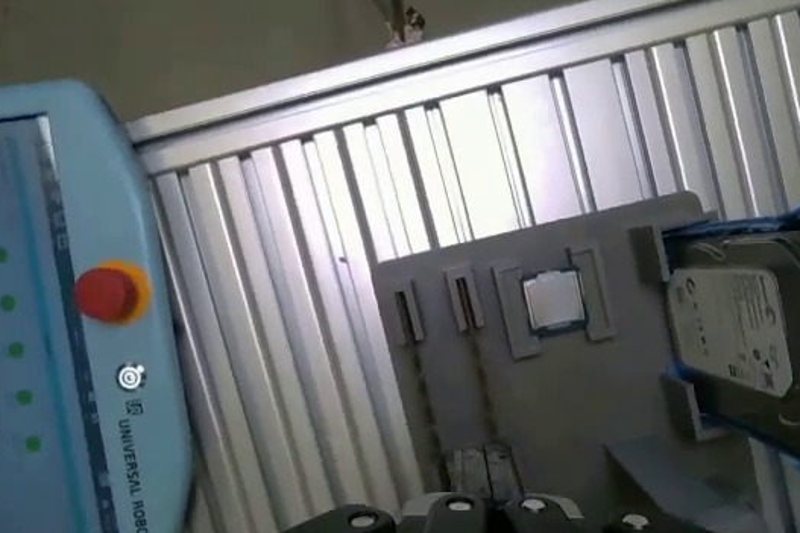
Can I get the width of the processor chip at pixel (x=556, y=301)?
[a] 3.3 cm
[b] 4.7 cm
a
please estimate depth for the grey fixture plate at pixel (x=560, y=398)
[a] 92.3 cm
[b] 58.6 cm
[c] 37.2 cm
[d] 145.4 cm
c
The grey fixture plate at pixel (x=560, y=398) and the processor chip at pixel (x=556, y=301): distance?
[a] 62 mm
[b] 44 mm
a
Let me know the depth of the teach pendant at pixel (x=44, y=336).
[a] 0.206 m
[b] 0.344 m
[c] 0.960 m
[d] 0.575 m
b
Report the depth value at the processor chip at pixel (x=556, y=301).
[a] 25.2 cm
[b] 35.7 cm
b
